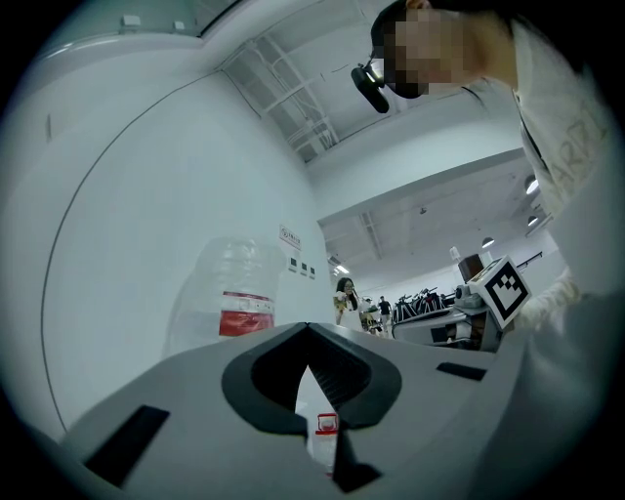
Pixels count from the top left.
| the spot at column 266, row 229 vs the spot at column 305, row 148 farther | spot at column 305, row 148 |
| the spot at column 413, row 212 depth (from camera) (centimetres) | 332.3 |
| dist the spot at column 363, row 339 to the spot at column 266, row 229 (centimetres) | 90.4 |
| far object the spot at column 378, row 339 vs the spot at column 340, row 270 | spot at column 340, row 270 |
